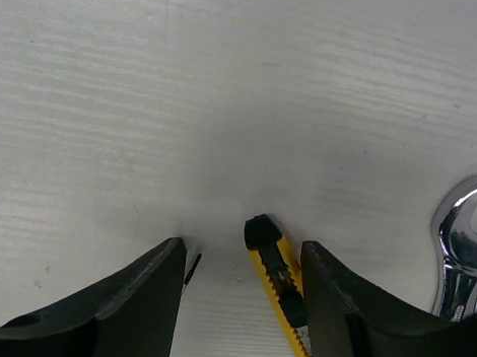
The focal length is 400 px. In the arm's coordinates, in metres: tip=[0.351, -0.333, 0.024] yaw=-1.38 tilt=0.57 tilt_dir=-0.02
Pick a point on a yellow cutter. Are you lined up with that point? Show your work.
Yellow cutter: pixel (280, 283)
Going straight down, the gripper lands at: (243, 248)
Offset right in the image ≈ 0.014 m
Offset up in the image ≈ -0.013 m
Image right, in the arm's axes = (cos(yaw), sin(yaw)) = (cos(-1.38), sin(-1.38)) = (0.190, -0.982)
Image up, in the arm's axes = (-sin(yaw), cos(yaw)) = (0.982, 0.190)
Move = offset right × image right + offset up × image up = 0.014 × (0.190, -0.982) + (-0.013) × (0.982, 0.190) = (-0.010, -0.016) m
New position = tip + move = (0.351, -0.333) + (-0.010, -0.016) = (0.341, -0.349) m
Distance to move = √((-0.010)² + (-0.016)²) = 0.019 m
Lined up (within 0.02 m)? 0.019 < 0.02, so yes
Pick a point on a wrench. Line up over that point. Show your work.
Wrench: pixel (473, 242)
Going straight down, the gripper lands at: (243, 248)
Offset right in the image ≈ 0.089 m
Offset up in the image ≈ 0.001 m
Image right, in the arm's axes = (cos(yaw), sin(yaw)) = (cos(-1.38), sin(-1.38)) = (0.190, -0.982)
Image up, in the arm's axes = (-sin(yaw), cos(yaw)) = (0.982, 0.190)
Move = offset right × image right + offset up × image up = 0.089 × (0.190, -0.982) + 0.001 × (0.982, 0.190) = (0.018, -0.087) m
New position = tip + move = (0.351, -0.333) + (0.018, -0.087) = (0.369, -0.420) m
Distance to move = √(0.018² + (-0.087)²) = 0.089 m
Lined up to begin with (within 0.02 m)? 0.089 ≥ 0.02, so no
